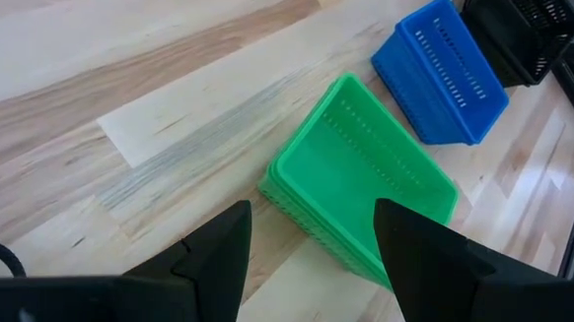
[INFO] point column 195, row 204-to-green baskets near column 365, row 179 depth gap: 3 in
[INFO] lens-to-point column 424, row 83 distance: 13 in
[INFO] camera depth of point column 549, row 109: 23 in
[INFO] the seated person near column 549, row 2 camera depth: not in view
